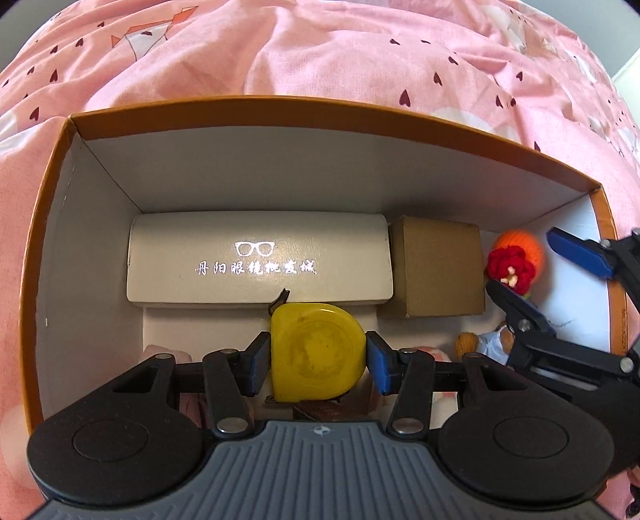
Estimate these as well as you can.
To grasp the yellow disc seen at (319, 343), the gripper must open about 4.2 centimetres.
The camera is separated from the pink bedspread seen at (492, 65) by 28.0 centimetres.
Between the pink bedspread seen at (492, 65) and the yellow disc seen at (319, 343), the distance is 40.7 centimetres.
